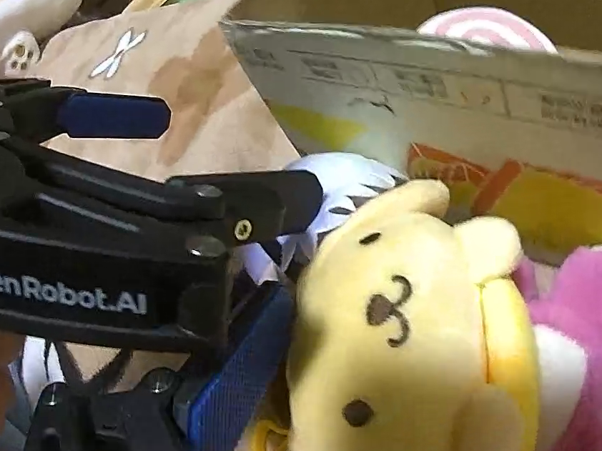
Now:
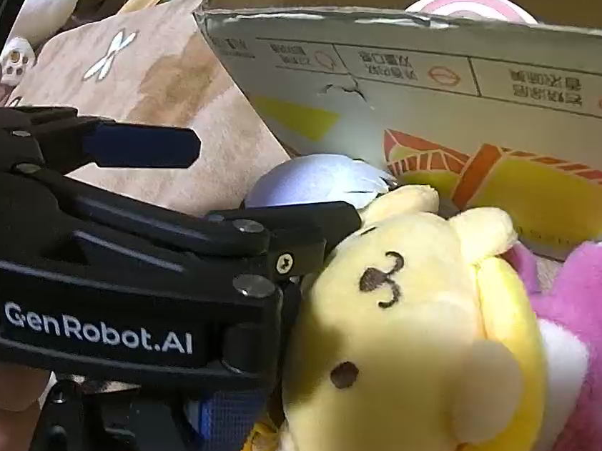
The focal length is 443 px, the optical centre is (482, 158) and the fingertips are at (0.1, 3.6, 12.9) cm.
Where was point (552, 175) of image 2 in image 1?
[569, 189]
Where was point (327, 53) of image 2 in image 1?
[361, 69]
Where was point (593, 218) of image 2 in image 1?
out of view
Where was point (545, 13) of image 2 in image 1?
[559, 34]
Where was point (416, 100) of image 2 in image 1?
[445, 117]
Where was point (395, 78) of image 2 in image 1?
[427, 96]
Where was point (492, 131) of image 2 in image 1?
[517, 149]
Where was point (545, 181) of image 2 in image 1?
[562, 195]
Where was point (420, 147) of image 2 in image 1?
[444, 160]
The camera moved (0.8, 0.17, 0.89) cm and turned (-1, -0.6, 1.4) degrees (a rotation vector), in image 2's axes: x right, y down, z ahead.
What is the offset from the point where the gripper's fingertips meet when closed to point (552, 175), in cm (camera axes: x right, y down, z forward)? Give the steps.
Match in image 1: (569, 189)
Lens distortion: small
Corrected for the turn = (569, 189) rotated by (1, 0.6, -1.4) degrees = (574, 179)
Shift in x = 574 - 552 = 22 px
Pixels from centre = 574 - 482 = 92 px
Depth = (focal length × move right - pixels from centre × move ahead) / shift = (443 × 0.8 - 92 × 0.89) / 22 = (354.4 - 81.88) / 22 = 272.52 / 22 = 12.4 cm
Right of the camera = (x - centre x) × depth / focal length = (552 - 482) × 12.4 / 443 = 2.0 cm
Down from the camera = (y - centre y) × depth / focal length = (175 - 158) × 12.4 / 443 = 0.5 cm
Offset = (right, down, depth) - fingertips = (2.0, 0.5, 12.4) - (0.1, 3.6, 12.9) = (1.9, -3.1, -0.5) cm
If I closed now, would that point be between the fingertips? no
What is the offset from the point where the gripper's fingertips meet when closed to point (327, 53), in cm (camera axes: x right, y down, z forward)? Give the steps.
Match in image 1: (361, 69)
Lens distortion: too large to triangulate
Depth ≈ 11.4 cm
Right of the camera ≈ -4.3 cm
Down from the camera ≈ -2.9 cm
Offset = (right, down, depth) - fingertips = (-4.3, -2.9, 11.4) - (0.1, 3.6, 12.9) = (-4.4, -6.5, -1.5) cm
If I closed now, would that point be between the fingertips? no
